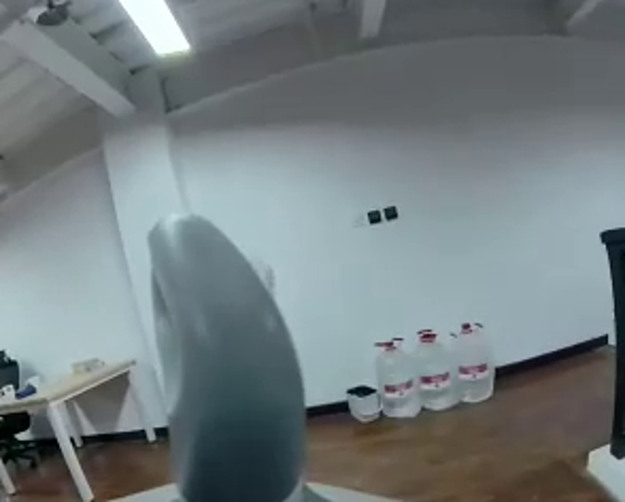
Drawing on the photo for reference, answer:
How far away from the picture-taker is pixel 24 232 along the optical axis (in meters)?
2.390

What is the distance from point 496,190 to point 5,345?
185.64 inches

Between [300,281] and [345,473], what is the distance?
1.334 m

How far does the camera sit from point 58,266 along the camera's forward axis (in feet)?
7.759

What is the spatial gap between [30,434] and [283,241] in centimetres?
343.4

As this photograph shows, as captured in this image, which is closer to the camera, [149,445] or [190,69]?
[149,445]

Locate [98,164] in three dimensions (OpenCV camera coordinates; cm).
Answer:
(-178.4, -81.9, 241.8)

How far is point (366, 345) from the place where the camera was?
2.300m

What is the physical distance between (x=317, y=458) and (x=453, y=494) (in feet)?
2.707

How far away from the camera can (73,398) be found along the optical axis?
2319mm

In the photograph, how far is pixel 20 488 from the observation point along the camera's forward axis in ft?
4.629

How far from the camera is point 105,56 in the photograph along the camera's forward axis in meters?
1.895

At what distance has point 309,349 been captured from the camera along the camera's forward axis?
2.307m

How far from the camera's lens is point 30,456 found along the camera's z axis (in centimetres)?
188.4

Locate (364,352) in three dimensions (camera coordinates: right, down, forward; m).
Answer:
(0.398, 0.731, 2.295)

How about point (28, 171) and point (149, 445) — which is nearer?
point (149, 445)

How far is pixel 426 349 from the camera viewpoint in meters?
2.107

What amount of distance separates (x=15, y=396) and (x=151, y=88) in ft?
8.276

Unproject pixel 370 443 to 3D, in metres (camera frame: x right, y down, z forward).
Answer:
(0.391, 1.143, 1.725)

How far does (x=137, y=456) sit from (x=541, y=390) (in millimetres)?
3043
